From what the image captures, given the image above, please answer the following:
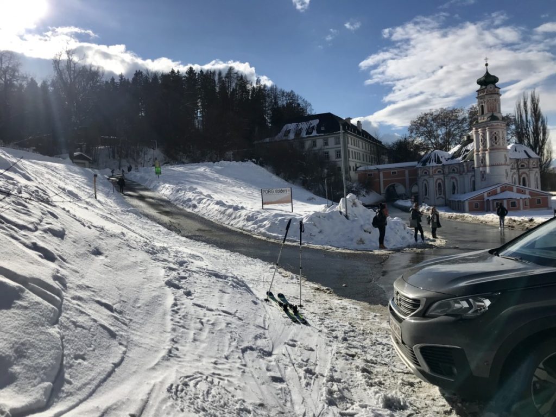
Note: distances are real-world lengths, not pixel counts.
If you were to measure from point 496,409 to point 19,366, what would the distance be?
381 cm

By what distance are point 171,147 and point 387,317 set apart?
62653 mm

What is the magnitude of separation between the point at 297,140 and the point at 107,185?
51.0 metres

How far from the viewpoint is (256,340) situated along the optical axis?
15.5ft

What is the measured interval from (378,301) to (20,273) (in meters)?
6.22

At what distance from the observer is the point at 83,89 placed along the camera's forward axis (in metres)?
59.4

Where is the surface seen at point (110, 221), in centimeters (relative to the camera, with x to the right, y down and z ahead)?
(-466, 36, 1045)

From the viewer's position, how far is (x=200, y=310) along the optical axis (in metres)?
5.13

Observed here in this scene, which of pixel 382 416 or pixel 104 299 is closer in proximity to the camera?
pixel 382 416

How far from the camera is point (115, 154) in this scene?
67.8m

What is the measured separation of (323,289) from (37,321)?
20.6ft

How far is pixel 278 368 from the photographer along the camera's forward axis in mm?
4148

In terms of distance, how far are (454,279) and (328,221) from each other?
13783mm

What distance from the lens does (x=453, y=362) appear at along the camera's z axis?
319 centimetres

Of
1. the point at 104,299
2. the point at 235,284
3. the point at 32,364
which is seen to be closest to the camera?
the point at 32,364

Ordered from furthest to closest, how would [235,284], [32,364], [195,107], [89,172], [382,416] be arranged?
[195,107], [89,172], [235,284], [382,416], [32,364]

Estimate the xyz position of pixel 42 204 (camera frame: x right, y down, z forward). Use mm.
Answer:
(-4324, -75, 6898)

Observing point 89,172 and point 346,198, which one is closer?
point 346,198

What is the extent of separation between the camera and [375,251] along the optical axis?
48.4ft

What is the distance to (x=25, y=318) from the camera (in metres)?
3.21

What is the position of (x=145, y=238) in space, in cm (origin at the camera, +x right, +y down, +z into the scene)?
(-331, 75, 935)

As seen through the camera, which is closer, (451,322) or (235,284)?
(451,322)

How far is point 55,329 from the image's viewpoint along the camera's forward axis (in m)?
3.31
